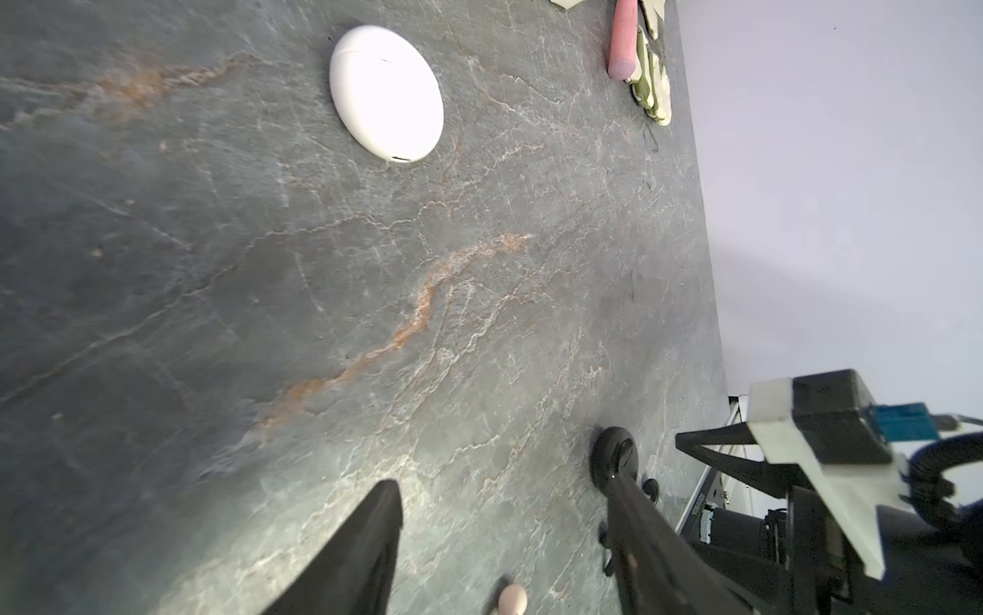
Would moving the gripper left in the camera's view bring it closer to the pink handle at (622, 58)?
No

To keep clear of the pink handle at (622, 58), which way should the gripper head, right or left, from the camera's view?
Left

